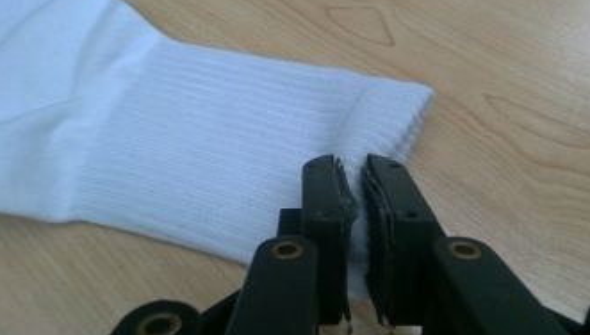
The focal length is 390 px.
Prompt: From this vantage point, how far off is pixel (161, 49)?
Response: 5.6 inches

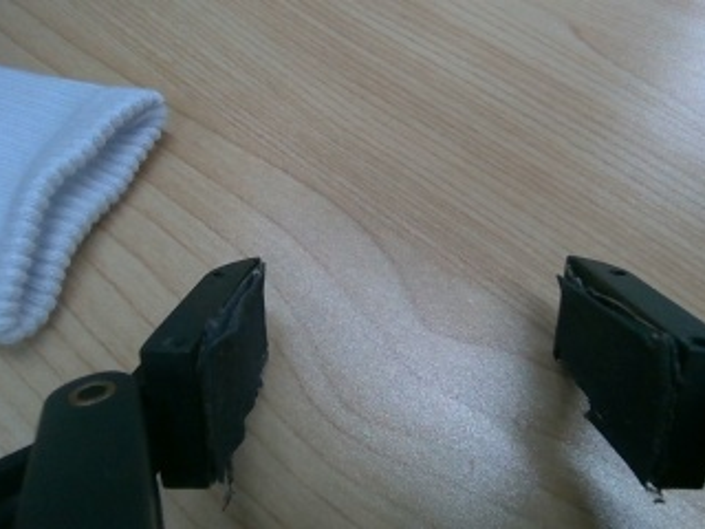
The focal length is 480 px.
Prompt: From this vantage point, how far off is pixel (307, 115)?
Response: 5.4 inches

